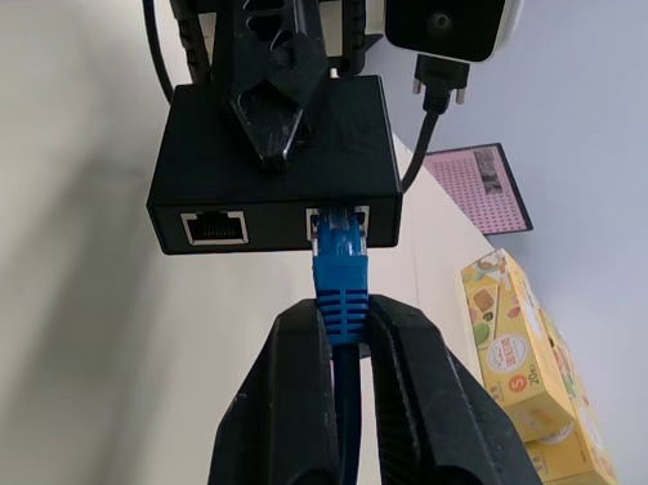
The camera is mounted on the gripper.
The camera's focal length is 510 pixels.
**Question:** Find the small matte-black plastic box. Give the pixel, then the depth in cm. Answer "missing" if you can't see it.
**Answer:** (351, 152), 12.1 centimetres

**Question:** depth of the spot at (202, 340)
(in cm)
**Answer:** 24.7

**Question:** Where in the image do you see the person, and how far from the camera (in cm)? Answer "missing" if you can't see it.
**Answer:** missing

